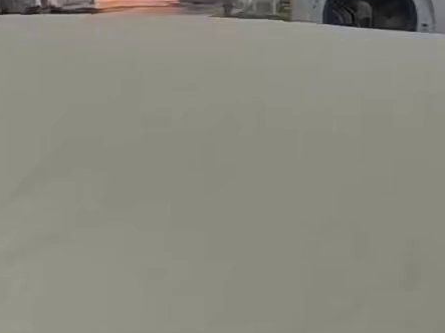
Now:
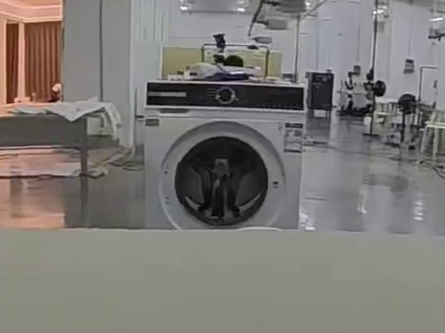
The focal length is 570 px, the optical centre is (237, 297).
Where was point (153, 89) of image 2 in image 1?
out of view
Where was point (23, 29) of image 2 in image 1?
out of view
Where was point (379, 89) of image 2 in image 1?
out of view
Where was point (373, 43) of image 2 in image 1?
out of view
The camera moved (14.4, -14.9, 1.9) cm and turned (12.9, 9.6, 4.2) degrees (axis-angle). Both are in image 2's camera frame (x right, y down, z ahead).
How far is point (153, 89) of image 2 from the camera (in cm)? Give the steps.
In image 1: out of view, so can't triangulate
Depth by eye ~ 197.5 cm
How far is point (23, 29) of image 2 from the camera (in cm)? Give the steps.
In image 1: out of view, so can't triangulate
Depth by eye ~ 659.2 cm
